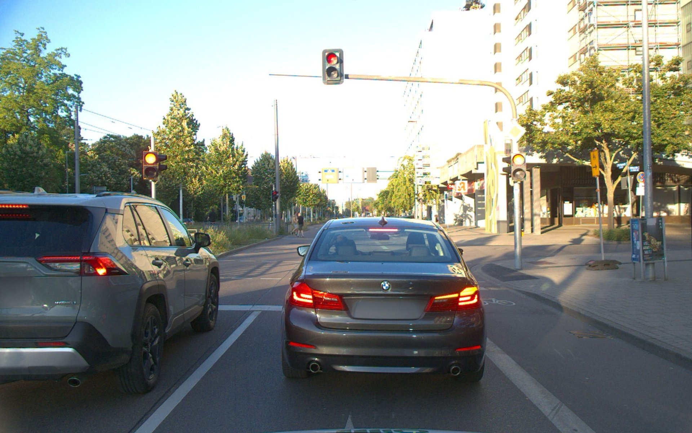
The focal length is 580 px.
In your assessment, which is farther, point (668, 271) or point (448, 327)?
point (668, 271)

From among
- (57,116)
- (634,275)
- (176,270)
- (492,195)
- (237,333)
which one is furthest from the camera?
(57,116)

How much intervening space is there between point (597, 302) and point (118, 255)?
7709mm

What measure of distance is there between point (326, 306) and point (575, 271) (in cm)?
1166

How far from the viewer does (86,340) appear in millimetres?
4129

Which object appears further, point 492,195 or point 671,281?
point 492,195

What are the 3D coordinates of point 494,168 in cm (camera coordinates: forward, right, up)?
(4244, 1040, 310)

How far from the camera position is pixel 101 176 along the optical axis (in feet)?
235

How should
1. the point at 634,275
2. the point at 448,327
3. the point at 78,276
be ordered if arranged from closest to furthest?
the point at 78,276 → the point at 448,327 → the point at 634,275

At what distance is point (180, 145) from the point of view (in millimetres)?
26562

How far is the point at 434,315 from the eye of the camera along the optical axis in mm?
4496

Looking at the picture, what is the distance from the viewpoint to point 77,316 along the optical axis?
13.6 feet

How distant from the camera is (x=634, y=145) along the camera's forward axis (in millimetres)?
35760

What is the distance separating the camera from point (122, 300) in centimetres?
445

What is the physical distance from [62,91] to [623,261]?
67.5 m

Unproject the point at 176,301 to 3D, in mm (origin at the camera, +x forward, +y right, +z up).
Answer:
(5688, -1717, -827)

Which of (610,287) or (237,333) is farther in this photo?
(610,287)

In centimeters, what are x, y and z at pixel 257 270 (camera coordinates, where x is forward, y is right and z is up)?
(1591, -257, -149)

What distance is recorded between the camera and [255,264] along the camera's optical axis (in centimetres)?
1767

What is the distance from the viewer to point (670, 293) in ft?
32.9

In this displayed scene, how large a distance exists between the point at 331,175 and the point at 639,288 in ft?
214

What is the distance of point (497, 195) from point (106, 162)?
54.9m

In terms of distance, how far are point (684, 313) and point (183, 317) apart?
6.84 meters
